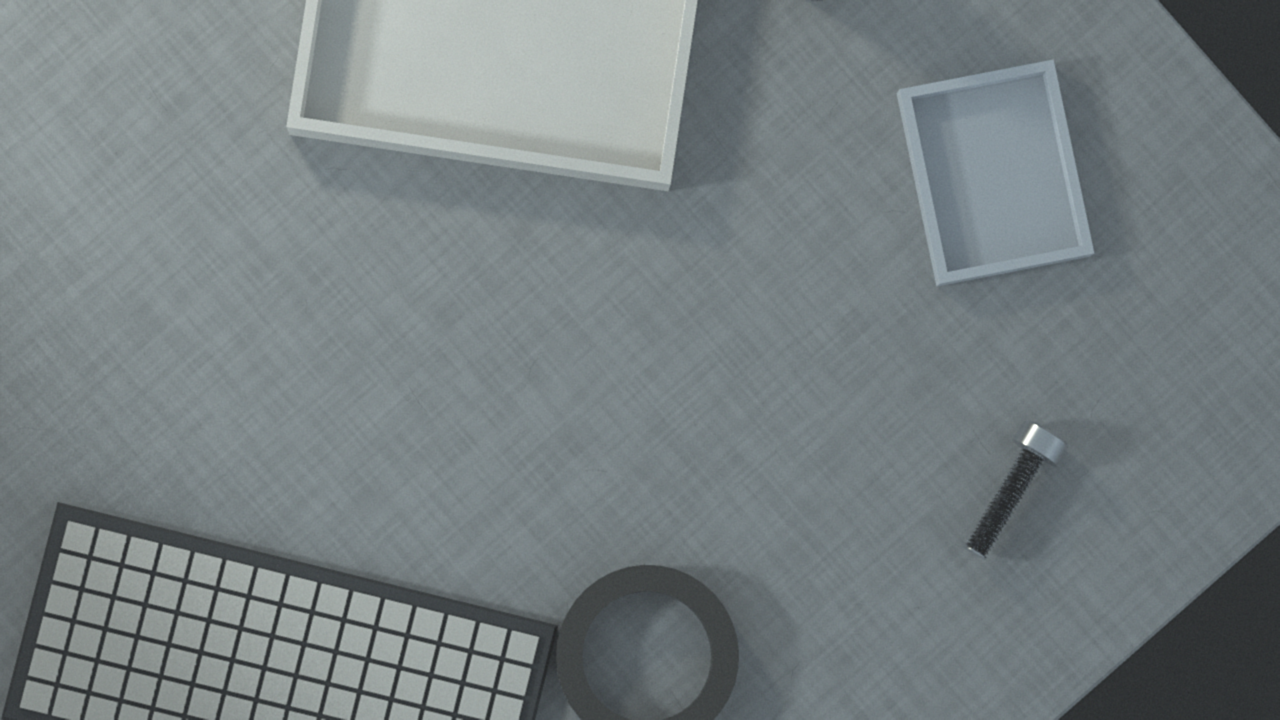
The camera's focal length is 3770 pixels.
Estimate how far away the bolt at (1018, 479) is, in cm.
219.9
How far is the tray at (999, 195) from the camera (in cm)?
223.5
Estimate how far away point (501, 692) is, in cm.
219.8
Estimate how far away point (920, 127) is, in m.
2.25
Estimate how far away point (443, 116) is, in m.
2.24
